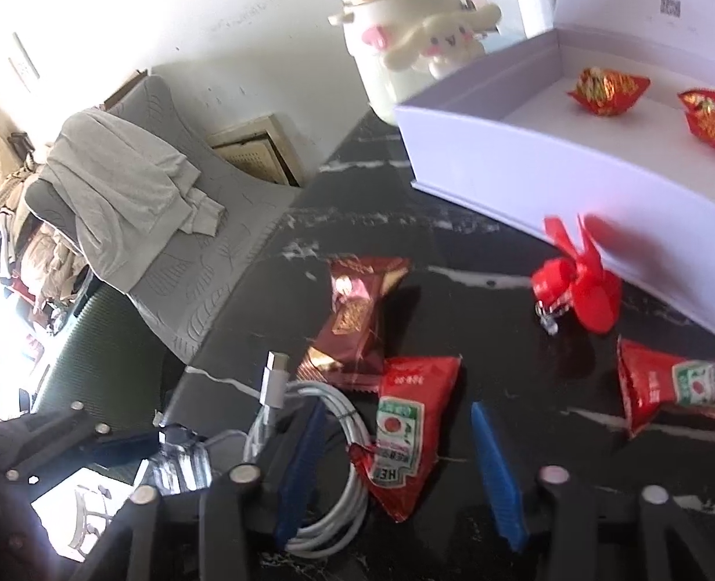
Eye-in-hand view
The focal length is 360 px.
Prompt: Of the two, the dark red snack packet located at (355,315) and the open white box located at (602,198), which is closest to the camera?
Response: the open white box

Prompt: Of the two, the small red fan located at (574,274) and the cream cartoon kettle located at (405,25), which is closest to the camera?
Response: the small red fan

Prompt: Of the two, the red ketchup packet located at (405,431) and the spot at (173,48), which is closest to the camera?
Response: the red ketchup packet located at (405,431)

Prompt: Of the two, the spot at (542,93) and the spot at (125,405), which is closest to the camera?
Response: the spot at (542,93)

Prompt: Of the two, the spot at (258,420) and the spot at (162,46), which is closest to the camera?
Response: the spot at (258,420)

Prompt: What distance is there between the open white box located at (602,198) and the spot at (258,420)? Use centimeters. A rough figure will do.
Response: about 17 cm

